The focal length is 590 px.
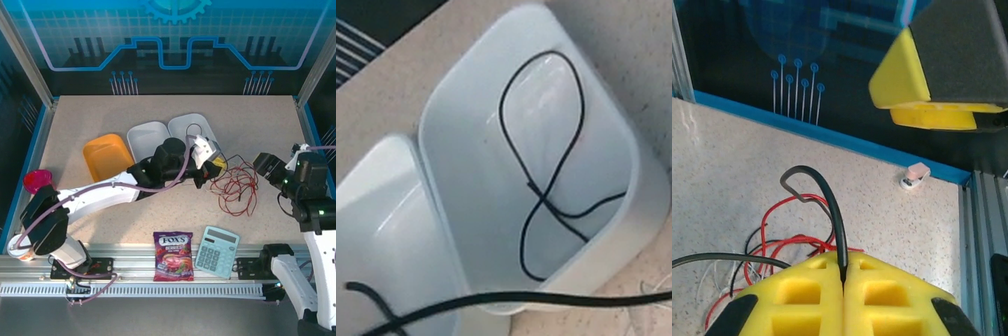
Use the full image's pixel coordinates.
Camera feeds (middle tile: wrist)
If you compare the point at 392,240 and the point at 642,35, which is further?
the point at 392,240

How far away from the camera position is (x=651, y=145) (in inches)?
16.98

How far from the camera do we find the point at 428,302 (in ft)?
1.805

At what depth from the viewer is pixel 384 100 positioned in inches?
29.21

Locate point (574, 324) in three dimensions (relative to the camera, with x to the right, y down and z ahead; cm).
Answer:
(5.2, 11.4, 42.8)

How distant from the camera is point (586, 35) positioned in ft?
1.722

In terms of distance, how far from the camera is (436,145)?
0.532 meters

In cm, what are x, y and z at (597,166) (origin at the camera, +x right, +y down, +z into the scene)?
(7.3, -0.1, 45.8)

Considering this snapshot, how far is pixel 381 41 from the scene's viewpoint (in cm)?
78.0

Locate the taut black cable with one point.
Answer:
(633, 300)

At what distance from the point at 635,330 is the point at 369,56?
0.548m

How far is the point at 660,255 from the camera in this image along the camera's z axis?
15.51 inches

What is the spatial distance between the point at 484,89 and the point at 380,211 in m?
0.175

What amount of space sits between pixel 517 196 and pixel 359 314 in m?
0.189

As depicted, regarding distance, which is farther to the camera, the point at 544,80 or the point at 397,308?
the point at 397,308

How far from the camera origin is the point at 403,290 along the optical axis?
1.914 ft

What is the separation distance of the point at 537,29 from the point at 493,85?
0.069 metres

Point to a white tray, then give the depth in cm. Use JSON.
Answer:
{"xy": [460, 124], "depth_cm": 55.5}

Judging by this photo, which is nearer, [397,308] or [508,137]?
[508,137]
